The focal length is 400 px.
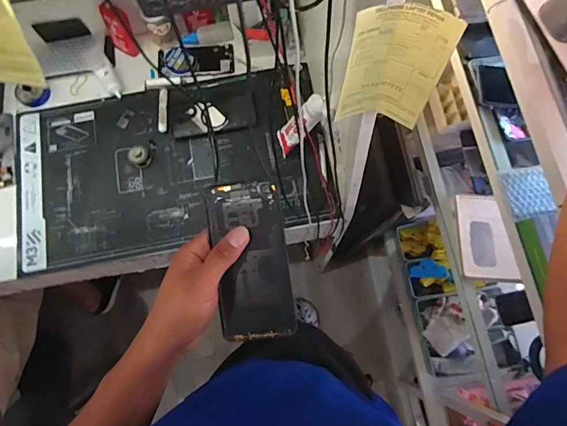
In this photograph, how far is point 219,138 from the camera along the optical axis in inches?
30.82

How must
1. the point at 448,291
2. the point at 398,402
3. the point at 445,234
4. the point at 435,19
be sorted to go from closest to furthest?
1. the point at 435,19
2. the point at 445,234
3. the point at 448,291
4. the point at 398,402

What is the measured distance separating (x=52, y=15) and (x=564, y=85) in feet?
2.828

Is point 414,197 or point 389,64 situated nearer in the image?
point 389,64

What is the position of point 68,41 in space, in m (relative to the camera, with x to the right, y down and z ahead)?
(-0.435, -0.345, 0.813)

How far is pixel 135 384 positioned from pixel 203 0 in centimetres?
37.8

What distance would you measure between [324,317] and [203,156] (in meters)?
0.854

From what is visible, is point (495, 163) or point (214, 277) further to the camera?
point (495, 163)

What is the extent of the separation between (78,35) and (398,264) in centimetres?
96.3

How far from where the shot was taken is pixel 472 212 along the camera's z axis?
889 millimetres

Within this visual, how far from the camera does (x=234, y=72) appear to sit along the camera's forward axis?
81.7 centimetres

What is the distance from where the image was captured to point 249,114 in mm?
787

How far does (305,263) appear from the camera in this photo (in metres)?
1.442

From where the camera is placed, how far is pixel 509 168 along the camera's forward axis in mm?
650

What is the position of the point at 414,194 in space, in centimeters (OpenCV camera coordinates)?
(26.7, -3.7, 82.0)

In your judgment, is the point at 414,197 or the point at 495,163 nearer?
the point at 495,163

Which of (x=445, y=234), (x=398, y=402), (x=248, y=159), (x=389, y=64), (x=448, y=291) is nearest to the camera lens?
(x=389, y=64)

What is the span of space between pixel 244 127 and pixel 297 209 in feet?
0.642

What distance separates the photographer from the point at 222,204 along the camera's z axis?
39.3cm

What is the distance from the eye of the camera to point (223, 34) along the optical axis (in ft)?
2.709

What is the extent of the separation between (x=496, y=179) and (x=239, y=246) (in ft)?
1.608

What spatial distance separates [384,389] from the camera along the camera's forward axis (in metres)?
1.358

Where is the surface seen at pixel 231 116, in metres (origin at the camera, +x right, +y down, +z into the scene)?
(-0.102, -0.189, 0.792)
